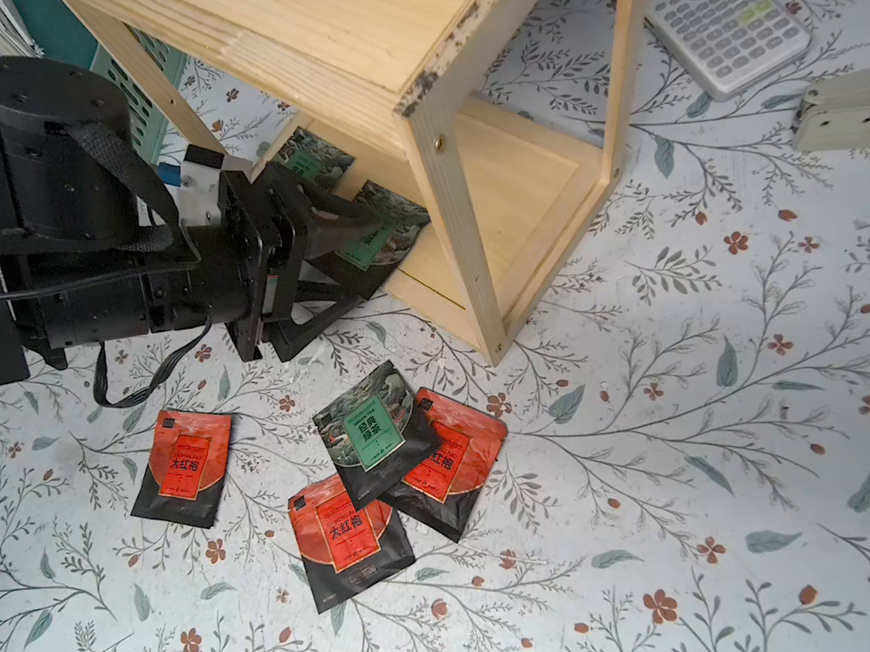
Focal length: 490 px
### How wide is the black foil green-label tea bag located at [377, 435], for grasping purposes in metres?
Approximately 0.076 m

